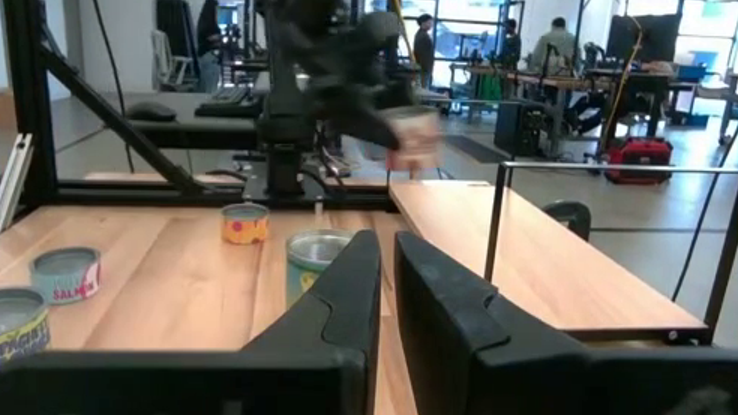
end effector lateral offset to the black frame rail at (677, 336): 26.3 centimeters to the right.
fingertip approach distance the black frame rail at (677, 336): 22.8 centimeters.
the black frame rail at (677, 336) above/below tool axis (wrist cam): 21.8 centimeters down.
